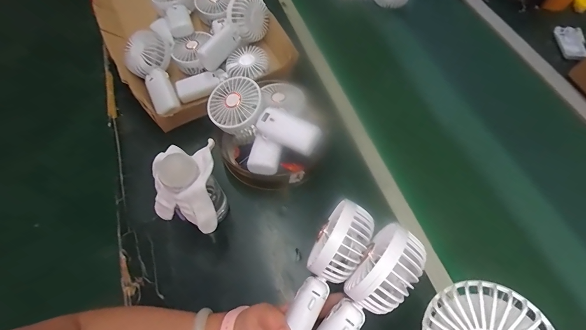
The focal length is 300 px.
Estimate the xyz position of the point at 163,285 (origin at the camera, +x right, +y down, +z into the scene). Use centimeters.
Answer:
(-18.5, 17.3, 42.6)

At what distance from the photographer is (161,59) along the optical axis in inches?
22.22

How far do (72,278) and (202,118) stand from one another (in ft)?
1.145

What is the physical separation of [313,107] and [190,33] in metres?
0.304

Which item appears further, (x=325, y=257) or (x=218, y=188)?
(x=218, y=188)

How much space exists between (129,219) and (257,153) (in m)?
0.228

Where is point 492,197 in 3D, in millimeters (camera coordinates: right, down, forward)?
(353, 58, 529)

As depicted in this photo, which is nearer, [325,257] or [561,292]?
[325,257]

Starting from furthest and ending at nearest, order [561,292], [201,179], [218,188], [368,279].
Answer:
[561,292]
[218,188]
[201,179]
[368,279]

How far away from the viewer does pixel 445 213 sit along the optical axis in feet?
1.831

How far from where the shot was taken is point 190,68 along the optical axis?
0.581m

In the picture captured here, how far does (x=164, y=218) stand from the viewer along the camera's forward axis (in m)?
0.397

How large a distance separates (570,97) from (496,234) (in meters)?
0.323

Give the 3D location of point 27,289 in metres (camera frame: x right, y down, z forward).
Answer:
(-0.417, 0.195, 0.467)

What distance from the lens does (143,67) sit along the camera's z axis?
548mm

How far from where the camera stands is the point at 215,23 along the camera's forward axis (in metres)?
0.629

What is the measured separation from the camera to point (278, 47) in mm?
653

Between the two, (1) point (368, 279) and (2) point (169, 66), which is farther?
(2) point (169, 66)

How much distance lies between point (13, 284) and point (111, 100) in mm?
336

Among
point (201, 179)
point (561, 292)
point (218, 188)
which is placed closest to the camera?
point (201, 179)

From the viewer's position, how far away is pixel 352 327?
284mm

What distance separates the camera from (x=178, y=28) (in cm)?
57.8

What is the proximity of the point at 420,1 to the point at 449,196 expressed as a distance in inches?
19.75
